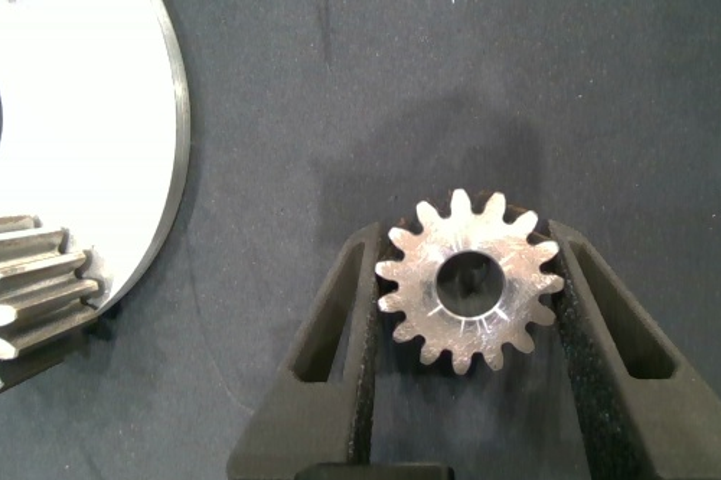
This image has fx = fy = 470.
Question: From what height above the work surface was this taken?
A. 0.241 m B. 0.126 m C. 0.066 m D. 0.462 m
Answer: B. 0.126 m

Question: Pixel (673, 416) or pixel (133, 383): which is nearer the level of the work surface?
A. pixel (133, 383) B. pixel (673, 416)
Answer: A. pixel (133, 383)

